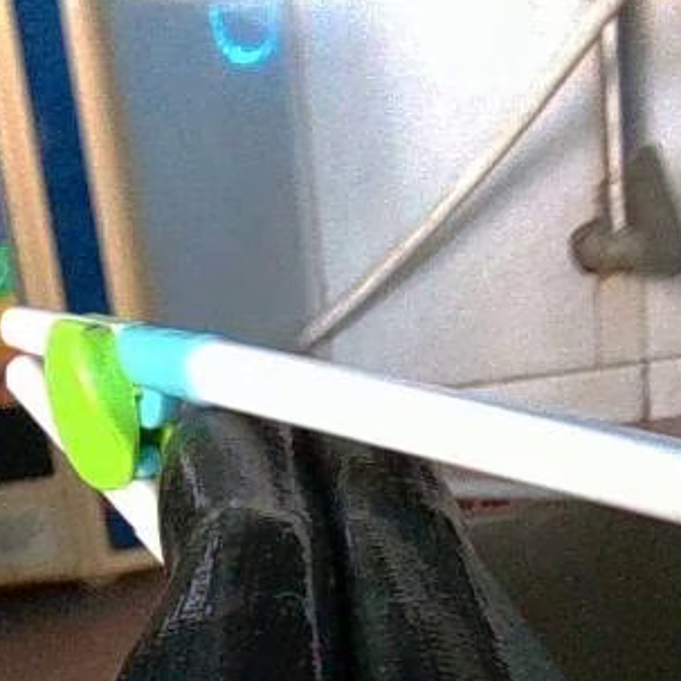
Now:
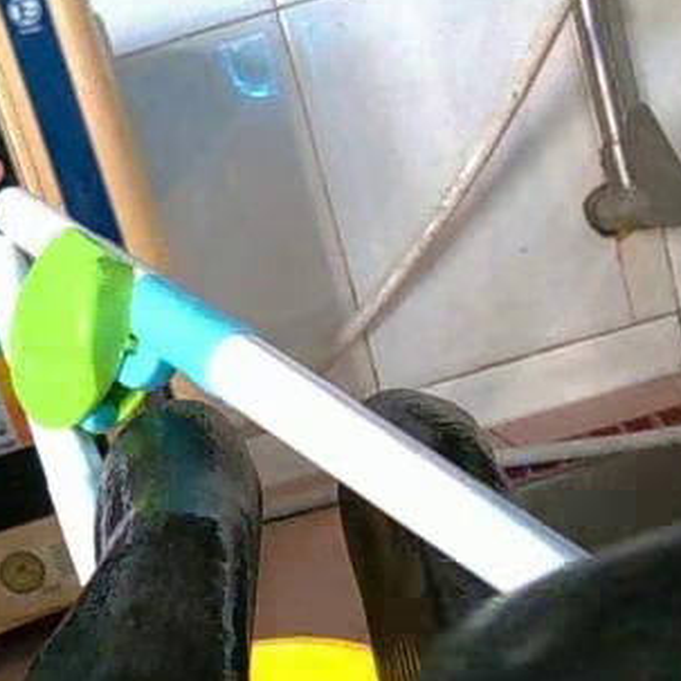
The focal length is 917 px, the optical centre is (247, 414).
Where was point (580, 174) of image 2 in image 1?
[572, 206]
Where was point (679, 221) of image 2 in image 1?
[666, 271]
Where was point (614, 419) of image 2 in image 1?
hidden
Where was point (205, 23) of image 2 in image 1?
out of view
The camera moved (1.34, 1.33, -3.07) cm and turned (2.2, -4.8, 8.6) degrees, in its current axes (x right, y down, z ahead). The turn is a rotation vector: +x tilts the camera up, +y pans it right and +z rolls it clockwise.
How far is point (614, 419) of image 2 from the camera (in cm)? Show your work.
Same point in image 1: hidden, so can't triangulate
Depth by eye ≈ 49.8 cm
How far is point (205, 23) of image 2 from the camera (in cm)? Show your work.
Same point in image 1: out of view, so can't triangulate
Depth by eye ≈ 51.8 cm
